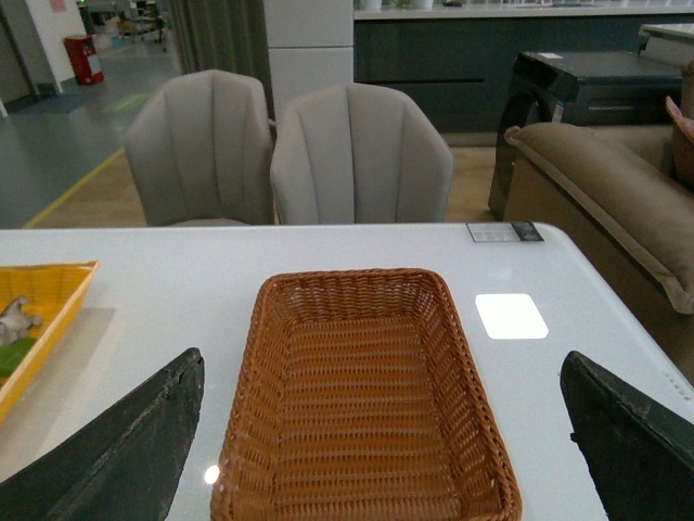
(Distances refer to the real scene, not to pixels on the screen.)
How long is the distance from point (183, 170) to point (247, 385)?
3.749 feet

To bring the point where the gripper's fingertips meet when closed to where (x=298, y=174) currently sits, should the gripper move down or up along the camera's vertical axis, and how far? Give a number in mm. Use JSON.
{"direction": "up", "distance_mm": 248}

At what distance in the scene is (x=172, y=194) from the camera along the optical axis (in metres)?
1.41

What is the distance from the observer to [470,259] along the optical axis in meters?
0.75

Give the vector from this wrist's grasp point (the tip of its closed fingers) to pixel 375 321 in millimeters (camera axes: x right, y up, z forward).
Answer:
(31, -54, 486)

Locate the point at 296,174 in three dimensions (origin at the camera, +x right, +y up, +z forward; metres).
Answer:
(-0.123, 0.224, 1.060)

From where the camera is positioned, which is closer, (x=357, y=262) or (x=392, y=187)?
(x=357, y=262)

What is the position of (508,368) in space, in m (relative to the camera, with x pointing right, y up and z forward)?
(0.199, -0.127, 0.531)

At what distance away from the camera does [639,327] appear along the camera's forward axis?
61.5 cm

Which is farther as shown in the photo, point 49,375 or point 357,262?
point 357,262

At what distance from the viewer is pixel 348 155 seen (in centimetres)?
112.1

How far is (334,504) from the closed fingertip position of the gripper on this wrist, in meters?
0.34

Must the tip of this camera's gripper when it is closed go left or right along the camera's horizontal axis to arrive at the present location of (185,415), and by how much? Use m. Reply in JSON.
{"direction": "left", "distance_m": 0.041}

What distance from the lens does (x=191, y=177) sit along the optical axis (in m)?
1.40

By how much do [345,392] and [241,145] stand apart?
1.01 metres

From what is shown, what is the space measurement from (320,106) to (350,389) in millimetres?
792

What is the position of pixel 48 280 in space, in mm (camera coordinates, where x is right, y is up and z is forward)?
(-434, -22, 622)

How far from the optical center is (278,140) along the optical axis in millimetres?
1057

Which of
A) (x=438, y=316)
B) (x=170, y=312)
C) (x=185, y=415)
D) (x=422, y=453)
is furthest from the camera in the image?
(x=170, y=312)

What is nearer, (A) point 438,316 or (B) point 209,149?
(A) point 438,316

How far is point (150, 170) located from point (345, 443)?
1185 mm

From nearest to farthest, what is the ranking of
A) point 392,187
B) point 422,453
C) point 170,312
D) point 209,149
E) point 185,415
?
point 185,415, point 422,453, point 170,312, point 392,187, point 209,149

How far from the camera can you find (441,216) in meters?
1.08

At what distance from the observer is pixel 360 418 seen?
459mm

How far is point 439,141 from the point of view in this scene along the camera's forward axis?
101.9cm

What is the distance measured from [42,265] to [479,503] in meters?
0.65

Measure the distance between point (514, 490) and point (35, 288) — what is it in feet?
2.19
